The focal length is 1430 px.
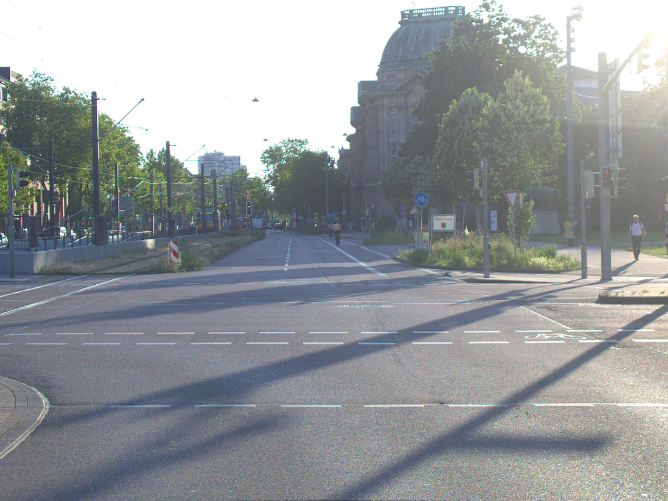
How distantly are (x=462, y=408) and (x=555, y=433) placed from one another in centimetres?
152

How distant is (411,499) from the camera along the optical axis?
8.00m

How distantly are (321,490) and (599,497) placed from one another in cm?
159

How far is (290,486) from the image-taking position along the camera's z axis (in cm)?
839

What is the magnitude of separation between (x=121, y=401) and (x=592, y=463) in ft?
15.5

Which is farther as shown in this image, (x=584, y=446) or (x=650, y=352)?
(x=650, y=352)

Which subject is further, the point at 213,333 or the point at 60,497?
the point at 213,333

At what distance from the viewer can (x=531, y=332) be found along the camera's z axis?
1992 centimetres

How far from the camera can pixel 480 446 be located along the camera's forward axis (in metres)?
9.82

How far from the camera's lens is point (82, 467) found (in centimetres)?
913

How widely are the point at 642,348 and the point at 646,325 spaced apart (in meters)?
3.72

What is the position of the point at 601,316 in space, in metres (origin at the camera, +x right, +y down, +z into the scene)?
(4.32, 1.06, 23.17)

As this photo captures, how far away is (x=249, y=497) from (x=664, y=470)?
268cm

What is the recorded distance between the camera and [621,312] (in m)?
24.0

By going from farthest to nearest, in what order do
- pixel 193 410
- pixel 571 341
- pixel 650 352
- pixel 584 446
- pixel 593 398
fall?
pixel 571 341 → pixel 650 352 → pixel 593 398 → pixel 193 410 → pixel 584 446

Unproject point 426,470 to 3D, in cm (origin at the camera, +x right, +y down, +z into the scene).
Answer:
(58, 136, 894)

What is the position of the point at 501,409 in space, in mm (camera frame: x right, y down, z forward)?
(1387, 1314, 11887)

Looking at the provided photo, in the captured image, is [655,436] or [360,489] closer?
[360,489]

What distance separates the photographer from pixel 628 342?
1811 centimetres

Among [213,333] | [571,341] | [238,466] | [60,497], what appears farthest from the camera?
[213,333]

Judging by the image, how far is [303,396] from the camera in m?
12.7

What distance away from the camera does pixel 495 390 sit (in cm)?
1319

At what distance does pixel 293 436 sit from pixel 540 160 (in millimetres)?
46218
